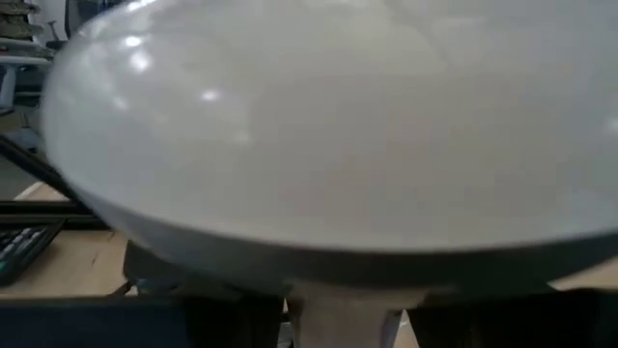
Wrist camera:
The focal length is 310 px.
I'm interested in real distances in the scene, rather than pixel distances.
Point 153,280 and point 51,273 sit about 16 inches from each other.
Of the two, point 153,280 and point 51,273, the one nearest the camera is point 153,280.
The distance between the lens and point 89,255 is 21 inches.
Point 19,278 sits 19 inches from the camera.
